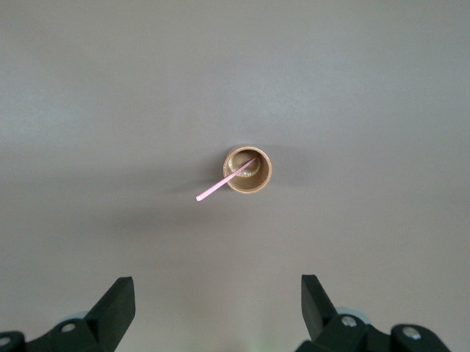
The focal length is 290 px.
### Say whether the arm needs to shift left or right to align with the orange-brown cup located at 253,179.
right

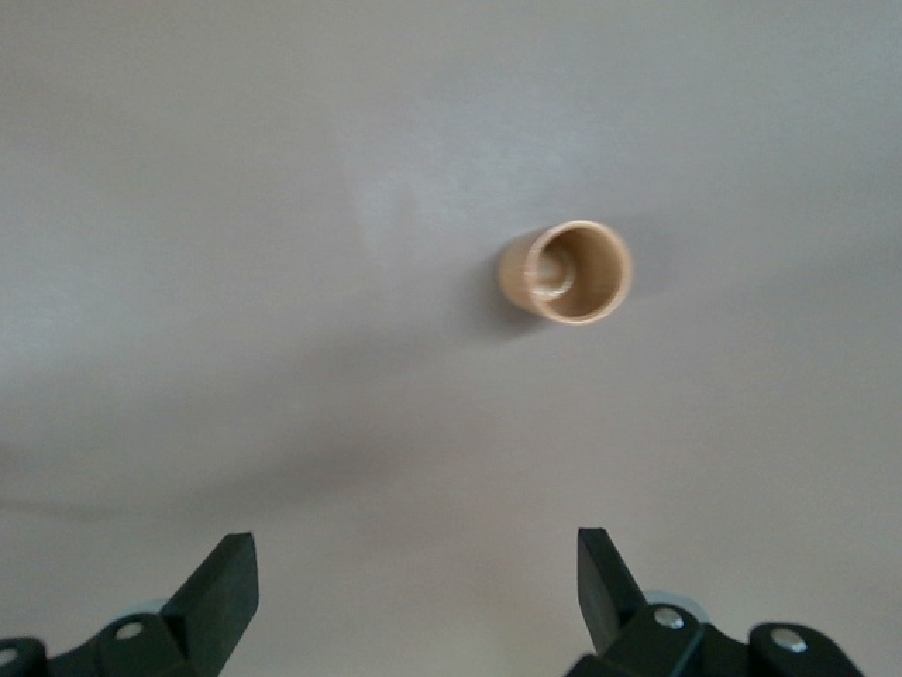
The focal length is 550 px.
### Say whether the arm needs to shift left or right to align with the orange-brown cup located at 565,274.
right

